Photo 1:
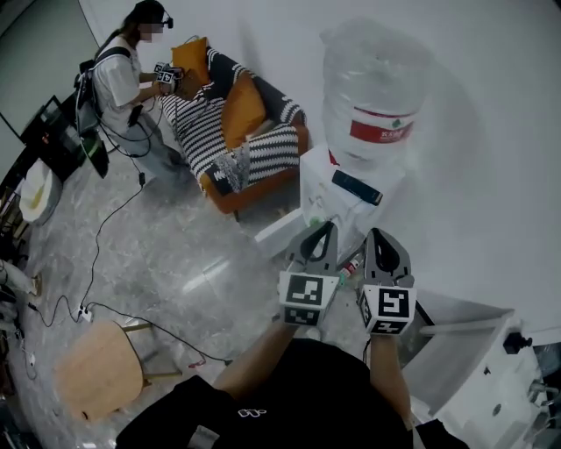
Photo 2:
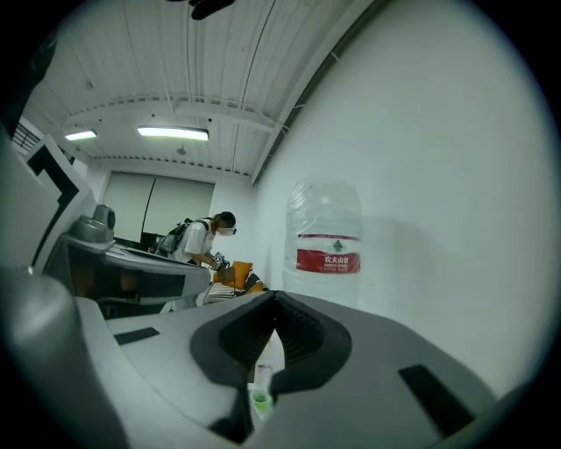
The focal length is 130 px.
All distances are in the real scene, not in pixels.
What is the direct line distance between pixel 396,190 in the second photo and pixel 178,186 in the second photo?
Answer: Approx. 402 centimeters
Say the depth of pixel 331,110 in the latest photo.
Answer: Approx. 73 centimeters
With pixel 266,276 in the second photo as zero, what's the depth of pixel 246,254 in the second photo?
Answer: Approx. 145 centimeters
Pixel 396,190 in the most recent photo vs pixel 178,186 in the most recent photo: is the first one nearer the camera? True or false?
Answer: True
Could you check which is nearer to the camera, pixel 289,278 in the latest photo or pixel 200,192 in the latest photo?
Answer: Pixel 289,278 in the latest photo
